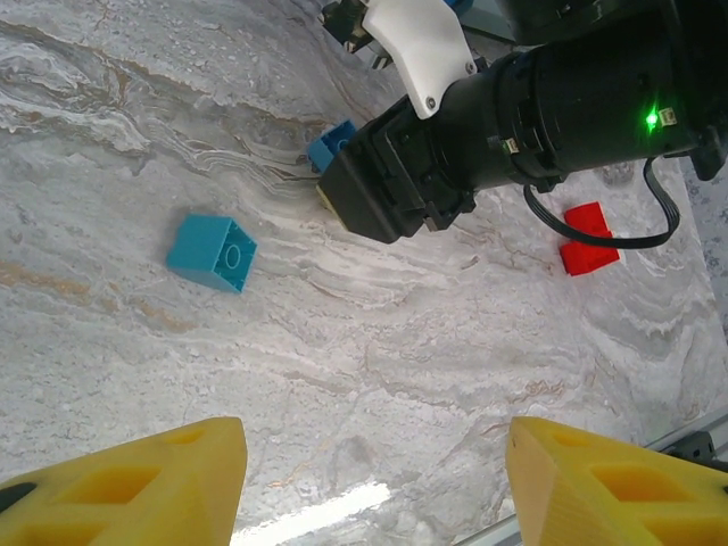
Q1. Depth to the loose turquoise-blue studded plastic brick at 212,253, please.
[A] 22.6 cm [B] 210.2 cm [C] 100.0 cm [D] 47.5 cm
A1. [A]

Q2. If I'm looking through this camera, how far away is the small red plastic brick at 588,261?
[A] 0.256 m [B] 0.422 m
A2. [B]

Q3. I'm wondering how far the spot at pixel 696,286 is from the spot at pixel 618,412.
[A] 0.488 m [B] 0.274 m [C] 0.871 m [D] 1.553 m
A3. [B]

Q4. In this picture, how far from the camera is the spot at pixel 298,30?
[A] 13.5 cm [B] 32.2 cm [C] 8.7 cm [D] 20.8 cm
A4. [B]

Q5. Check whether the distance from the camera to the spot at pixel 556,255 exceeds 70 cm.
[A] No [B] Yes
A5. [A]

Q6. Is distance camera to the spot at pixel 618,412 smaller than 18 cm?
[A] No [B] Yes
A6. [A]

